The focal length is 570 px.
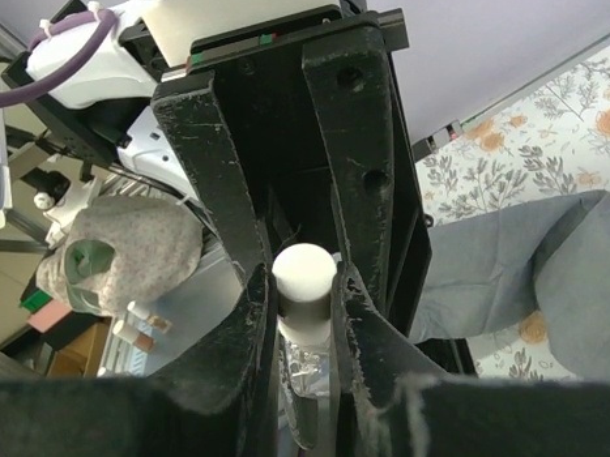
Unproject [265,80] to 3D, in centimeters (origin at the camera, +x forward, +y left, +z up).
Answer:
(17.0, 1.2, 4.5)

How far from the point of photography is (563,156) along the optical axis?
58.5cm

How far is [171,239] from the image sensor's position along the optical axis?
2.973ft

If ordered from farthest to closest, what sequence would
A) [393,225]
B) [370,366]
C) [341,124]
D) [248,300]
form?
[393,225]
[341,124]
[248,300]
[370,366]

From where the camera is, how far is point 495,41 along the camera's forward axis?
2.398 feet

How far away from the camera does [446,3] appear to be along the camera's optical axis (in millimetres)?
695

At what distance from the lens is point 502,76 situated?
30.08 inches

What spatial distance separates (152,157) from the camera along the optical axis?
497 mm

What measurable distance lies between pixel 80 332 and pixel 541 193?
2166mm

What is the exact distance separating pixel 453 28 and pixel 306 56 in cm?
62.8

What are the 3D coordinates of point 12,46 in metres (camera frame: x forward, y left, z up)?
(0.682, 0.359, 0.224)

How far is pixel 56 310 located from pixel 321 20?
7.738 feet

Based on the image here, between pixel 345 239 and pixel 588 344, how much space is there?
30.9cm

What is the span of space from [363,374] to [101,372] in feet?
2.965

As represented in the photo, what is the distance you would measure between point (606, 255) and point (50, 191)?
128.4 centimetres

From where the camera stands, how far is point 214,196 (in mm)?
180

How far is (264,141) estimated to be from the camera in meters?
0.181

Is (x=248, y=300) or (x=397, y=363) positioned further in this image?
(x=248, y=300)

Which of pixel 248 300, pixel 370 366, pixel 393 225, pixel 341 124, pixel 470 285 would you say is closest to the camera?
pixel 370 366

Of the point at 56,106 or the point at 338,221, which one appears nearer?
the point at 338,221

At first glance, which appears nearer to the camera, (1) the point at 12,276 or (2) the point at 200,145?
(2) the point at 200,145

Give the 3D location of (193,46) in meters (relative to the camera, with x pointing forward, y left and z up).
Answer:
(0.177, 0.035, 0.058)

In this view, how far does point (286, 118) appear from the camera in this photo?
0.577 feet
